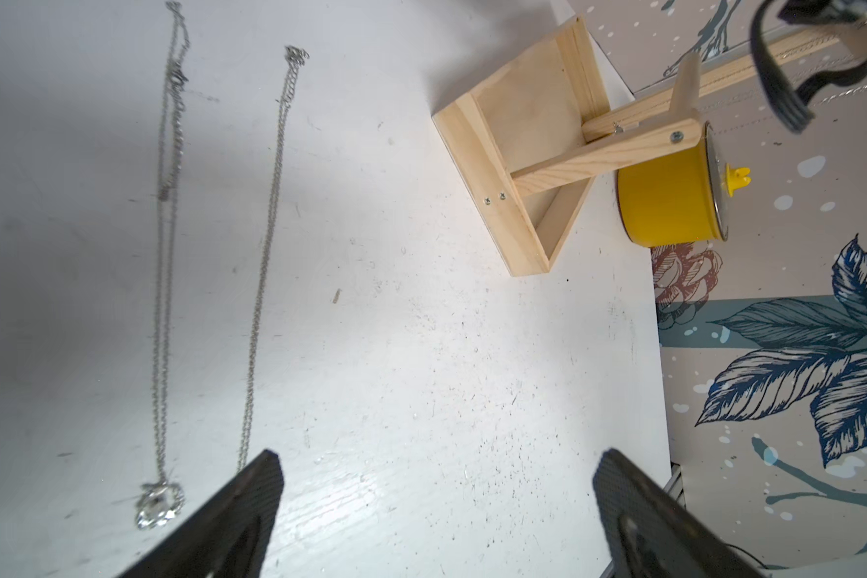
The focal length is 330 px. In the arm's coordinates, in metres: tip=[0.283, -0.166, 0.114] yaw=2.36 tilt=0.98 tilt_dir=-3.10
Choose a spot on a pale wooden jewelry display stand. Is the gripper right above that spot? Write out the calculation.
Pale wooden jewelry display stand: pixel (482, 157)
Where the gripper would land: (294, 414)
Offset right in the image ≈ 0.117 m
Offset up in the image ≈ 0.163 m
Image right, in the arm's axes = (cos(yaw), sin(yaw)) = (cos(2.36), sin(2.36)) = (-0.710, 0.704)
Image up, in the arm's axes = (-sin(yaw), cos(yaw)) = (-0.704, -0.710)
Move = offset right * image right + offset up * image up = 0.117 * (-0.710, 0.704) + 0.163 * (-0.704, -0.710) = (-0.198, -0.033) m
New position = tip + move = (0.283, -0.166) + (-0.198, -0.033) = (0.085, -0.199) m
Length of the move = sqrt((-0.198)^2 + (-0.033)^2) = 0.201 m
Lined up (within 0.02 m)? 0.201 >= 0.02, so no
